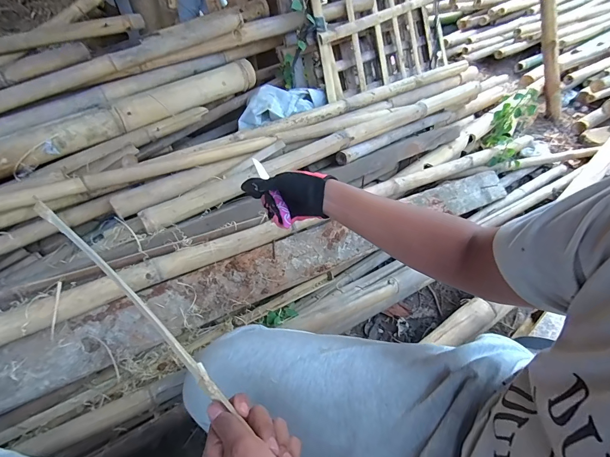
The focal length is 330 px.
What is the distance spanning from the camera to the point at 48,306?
59.4 centimetres

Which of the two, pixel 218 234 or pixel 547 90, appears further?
pixel 547 90

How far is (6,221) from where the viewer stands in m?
0.676

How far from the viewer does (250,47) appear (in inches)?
43.57

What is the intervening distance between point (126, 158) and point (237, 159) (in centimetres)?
28.5

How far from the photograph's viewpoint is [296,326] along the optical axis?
2.347 feet

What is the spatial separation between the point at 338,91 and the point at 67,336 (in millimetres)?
1069

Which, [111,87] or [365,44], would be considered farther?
[365,44]

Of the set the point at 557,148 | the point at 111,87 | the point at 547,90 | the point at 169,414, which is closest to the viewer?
the point at 169,414

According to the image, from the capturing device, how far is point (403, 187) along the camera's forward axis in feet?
3.461

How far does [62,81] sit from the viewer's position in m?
0.831

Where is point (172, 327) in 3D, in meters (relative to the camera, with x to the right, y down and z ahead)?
(-0.279, 0.210, 0.693)

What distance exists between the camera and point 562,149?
61.55 inches

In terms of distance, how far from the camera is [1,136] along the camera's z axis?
75.8cm

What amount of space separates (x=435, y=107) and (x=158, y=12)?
104.8 centimetres

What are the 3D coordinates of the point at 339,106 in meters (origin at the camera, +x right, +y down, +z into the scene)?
(0.120, -0.422, 1.136)

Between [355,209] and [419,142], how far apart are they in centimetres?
74.6

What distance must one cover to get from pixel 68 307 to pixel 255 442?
515mm

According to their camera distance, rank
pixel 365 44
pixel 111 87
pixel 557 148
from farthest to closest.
pixel 557 148 → pixel 365 44 → pixel 111 87

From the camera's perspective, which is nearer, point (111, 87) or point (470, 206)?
point (111, 87)

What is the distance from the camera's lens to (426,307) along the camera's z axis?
1.092 m

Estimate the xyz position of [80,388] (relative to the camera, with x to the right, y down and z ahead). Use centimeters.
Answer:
(-45.9, 32.8, 66.9)

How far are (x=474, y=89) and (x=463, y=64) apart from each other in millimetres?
352
